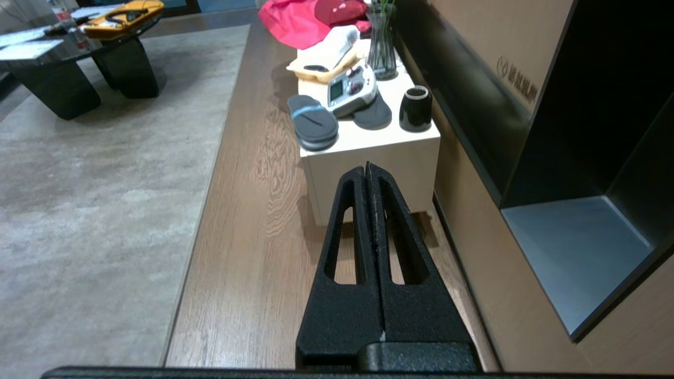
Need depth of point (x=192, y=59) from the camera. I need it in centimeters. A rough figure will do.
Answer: About 238 centimeters from the camera.
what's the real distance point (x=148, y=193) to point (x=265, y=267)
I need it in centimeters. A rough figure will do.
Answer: Roughly 69 centimeters in a straight line.
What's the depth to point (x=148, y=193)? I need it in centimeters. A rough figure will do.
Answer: Looks like 143 centimeters.
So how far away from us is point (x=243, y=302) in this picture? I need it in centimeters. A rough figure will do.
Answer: Depth: 103 centimeters.
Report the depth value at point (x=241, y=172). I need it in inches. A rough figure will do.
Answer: Approximately 58 inches.
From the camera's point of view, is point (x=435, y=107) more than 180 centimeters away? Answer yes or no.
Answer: No
